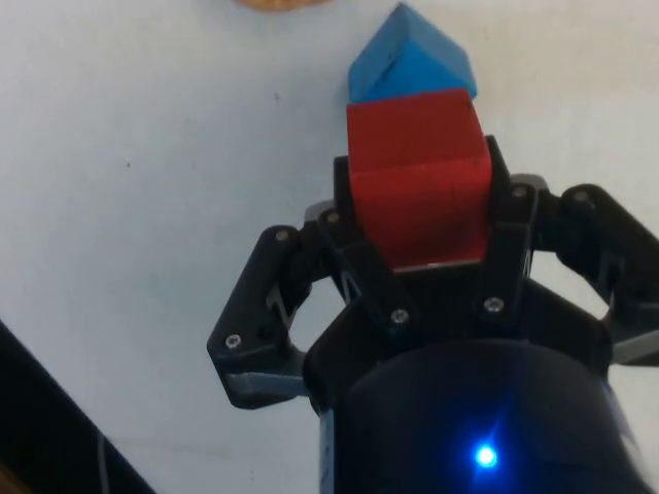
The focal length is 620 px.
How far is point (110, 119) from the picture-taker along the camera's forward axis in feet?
1.303

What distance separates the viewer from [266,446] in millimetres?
650

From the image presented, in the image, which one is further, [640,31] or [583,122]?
[583,122]

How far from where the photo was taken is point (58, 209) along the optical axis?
44.6cm

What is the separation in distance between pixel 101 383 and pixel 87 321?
85 millimetres

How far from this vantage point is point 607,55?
0.362 meters

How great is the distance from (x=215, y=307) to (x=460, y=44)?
278 mm

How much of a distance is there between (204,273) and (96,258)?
0.265 feet

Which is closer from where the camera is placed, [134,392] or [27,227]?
[27,227]

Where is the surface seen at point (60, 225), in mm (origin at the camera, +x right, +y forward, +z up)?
(-196, 456, 23)

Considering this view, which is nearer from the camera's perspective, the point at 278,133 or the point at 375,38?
the point at 375,38

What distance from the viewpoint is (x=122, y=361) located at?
56.0 cm

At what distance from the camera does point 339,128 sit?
396mm

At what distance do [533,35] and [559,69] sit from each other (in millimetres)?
28

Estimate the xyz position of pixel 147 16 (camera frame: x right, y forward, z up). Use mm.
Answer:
(-103, 353, 135)

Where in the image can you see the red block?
(417, 177)

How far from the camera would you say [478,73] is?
371 millimetres

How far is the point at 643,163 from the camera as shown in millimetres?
411
